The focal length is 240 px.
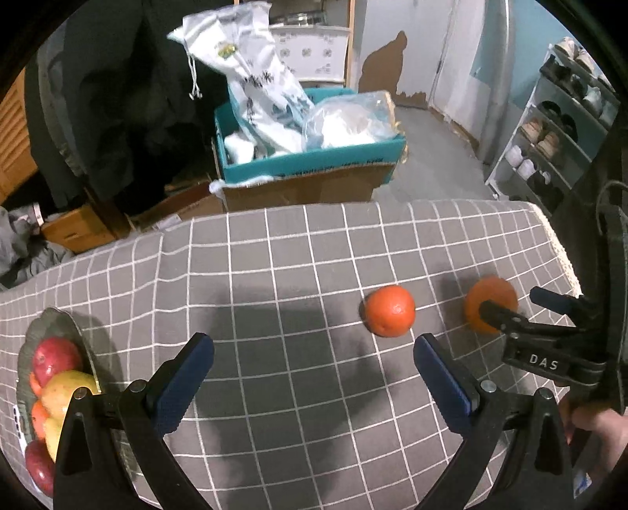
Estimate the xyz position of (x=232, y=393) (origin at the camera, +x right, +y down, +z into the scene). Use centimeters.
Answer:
(-6.4, 10.3, 16.6)

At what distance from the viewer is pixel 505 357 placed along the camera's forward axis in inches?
4.14

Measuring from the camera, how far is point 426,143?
3.593 ft

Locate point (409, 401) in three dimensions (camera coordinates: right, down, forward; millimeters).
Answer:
(89, 124, 182)

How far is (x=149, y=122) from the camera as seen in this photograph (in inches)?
14.23

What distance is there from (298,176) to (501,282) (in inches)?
13.30

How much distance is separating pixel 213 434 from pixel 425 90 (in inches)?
78.49

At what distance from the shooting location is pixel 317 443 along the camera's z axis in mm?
157

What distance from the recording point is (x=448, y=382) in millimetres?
69

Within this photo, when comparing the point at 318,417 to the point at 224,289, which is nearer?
the point at 318,417

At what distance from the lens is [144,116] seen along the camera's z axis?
1.129 ft

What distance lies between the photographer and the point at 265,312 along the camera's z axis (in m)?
0.209

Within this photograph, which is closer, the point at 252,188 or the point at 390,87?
the point at 252,188

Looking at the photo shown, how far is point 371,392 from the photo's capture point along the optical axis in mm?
185

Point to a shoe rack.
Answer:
[557,130]

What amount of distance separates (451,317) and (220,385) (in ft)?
0.775

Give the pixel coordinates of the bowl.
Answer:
(51, 326)

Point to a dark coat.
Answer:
(118, 98)

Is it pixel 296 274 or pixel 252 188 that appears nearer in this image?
pixel 296 274

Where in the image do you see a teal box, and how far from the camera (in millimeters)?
[310,161], 376 millimeters
